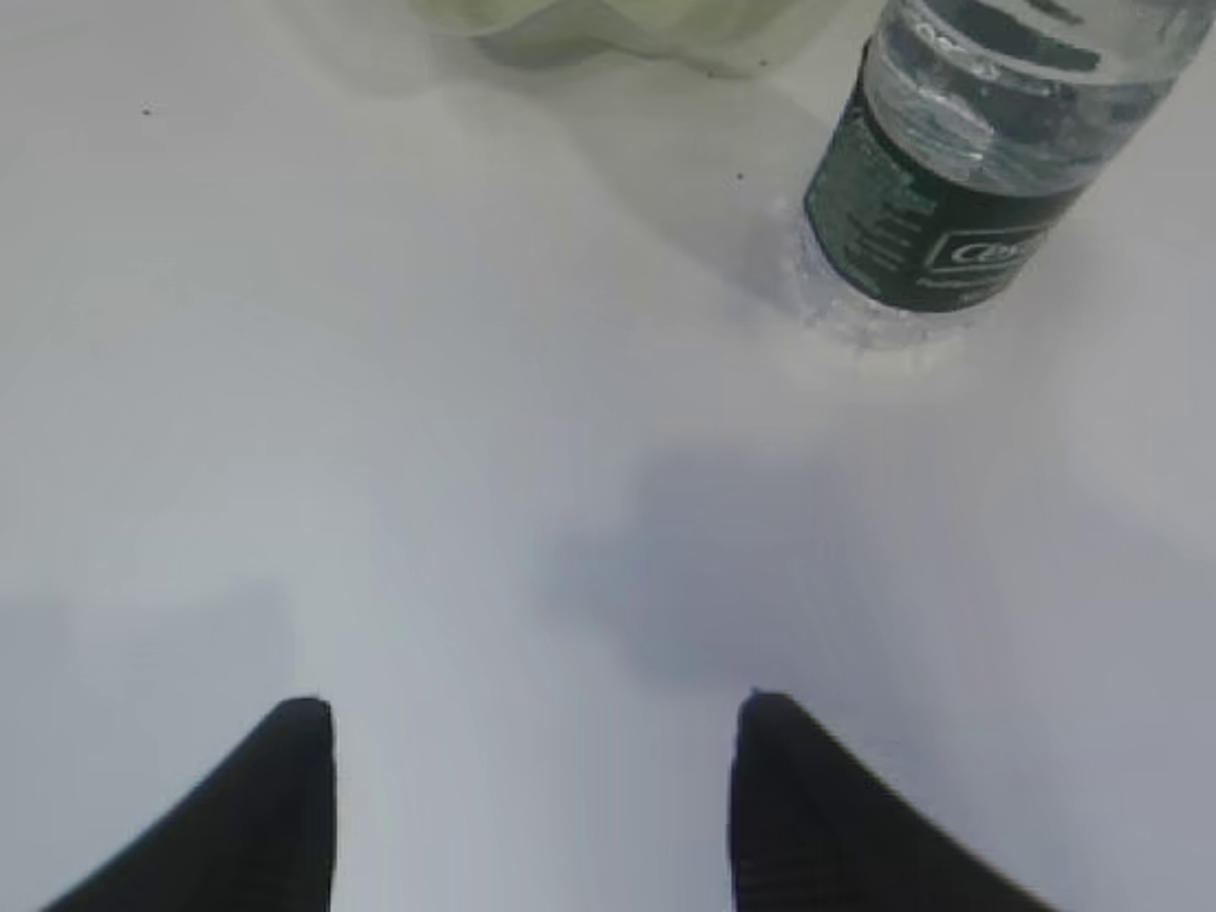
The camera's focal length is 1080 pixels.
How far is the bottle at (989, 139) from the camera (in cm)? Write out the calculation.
Real size ≈ 5.7 cm
Edge pixels: (863, 51), (1077, 200)
Size in the image = √((1077 - 863)² + (200 - 51)²) = 261 px
Depth = focal length · real size / size in the image = 1080 · 5.7 / 261 = 23.6 cm
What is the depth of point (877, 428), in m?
0.305
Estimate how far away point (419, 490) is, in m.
0.301
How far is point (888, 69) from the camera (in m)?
0.235
